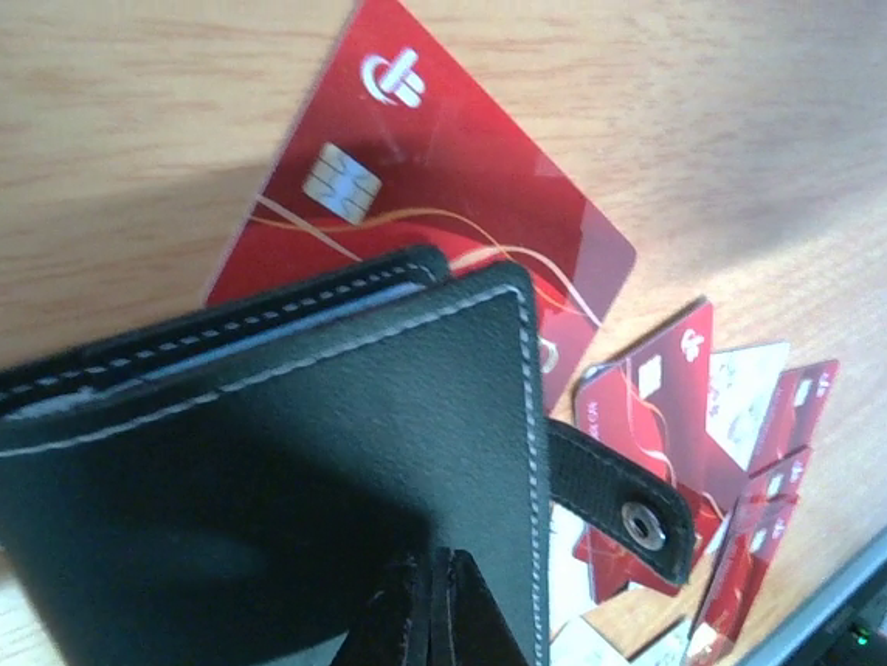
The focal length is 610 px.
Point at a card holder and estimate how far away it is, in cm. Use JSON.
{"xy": [202, 485], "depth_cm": 7.9}
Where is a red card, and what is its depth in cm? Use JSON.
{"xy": [402, 156], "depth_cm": 9.6}
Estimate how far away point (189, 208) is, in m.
0.081
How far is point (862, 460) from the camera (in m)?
0.315
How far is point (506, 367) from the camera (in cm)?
9.6
